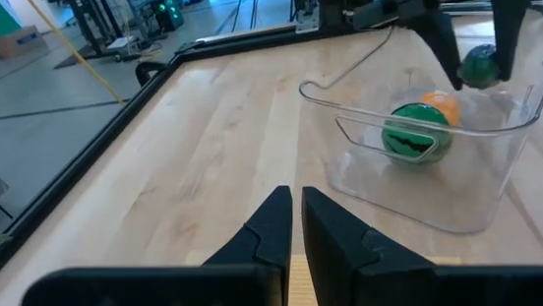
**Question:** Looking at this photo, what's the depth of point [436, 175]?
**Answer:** Somewhere near 31.0 centimetres.

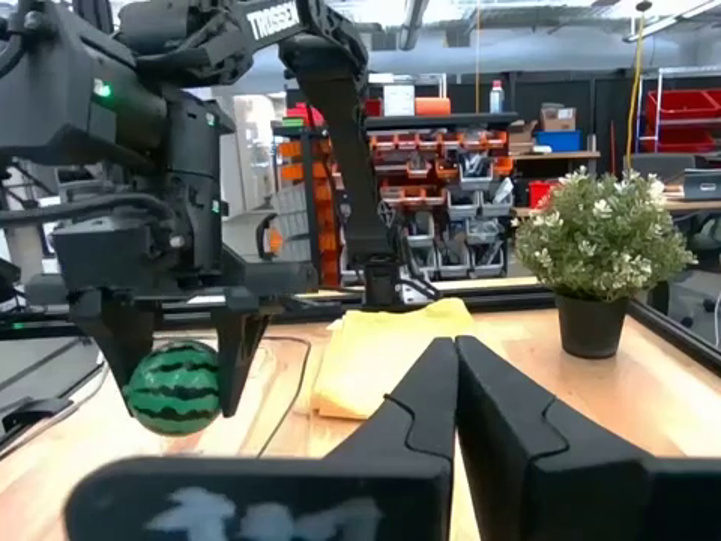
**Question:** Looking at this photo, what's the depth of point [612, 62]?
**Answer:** Somewhere near 421.5 centimetres.

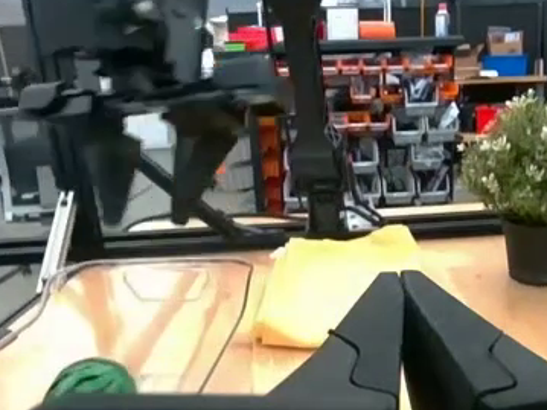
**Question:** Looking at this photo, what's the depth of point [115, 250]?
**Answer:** Somewhere near 77.7 centimetres.

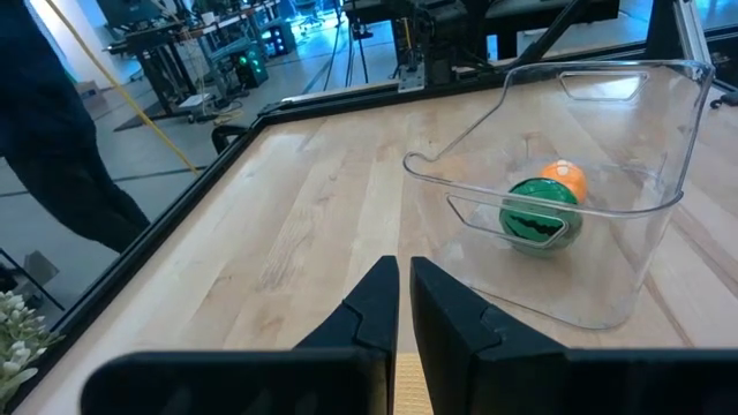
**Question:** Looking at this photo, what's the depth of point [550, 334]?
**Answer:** Somewhere near 25.8 centimetres.

